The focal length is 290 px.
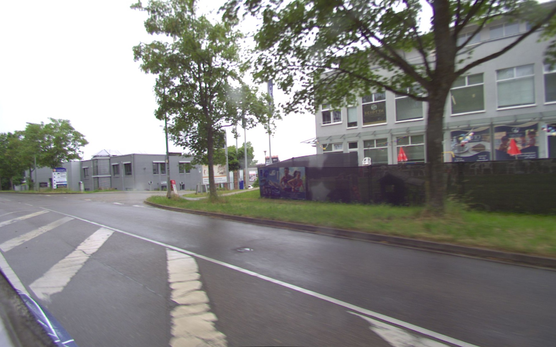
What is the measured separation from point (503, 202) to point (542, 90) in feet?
40.0

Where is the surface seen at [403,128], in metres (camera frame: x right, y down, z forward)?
(9.72, -3.23, 21.67)

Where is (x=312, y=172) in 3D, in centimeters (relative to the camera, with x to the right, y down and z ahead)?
(201, -1, 1511)

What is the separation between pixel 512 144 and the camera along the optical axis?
1769 centimetres

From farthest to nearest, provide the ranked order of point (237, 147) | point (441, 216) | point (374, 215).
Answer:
1. point (237, 147)
2. point (374, 215)
3. point (441, 216)

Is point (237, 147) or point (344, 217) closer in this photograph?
point (344, 217)

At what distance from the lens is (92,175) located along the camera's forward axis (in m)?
46.4

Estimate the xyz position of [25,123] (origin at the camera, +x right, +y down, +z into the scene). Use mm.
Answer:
(-31114, -6040, 36267)

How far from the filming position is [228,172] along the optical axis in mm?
24389

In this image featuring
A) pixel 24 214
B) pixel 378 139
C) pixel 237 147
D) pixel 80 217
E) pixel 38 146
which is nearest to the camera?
pixel 80 217

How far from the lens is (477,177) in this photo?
34.2 ft

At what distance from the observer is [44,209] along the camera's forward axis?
14.2m

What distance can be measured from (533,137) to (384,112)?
903 centimetres

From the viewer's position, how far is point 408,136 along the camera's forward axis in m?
21.6

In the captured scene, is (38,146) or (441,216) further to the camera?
(38,146)

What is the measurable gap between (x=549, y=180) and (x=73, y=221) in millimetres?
15792

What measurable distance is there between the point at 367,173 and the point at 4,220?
47.0 ft

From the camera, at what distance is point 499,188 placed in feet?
33.0

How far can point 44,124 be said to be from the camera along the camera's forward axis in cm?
3400

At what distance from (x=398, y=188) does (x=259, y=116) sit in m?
6.84

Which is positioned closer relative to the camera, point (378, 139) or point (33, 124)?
point (378, 139)

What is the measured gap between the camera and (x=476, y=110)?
19.1m

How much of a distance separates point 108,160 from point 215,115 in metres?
41.2
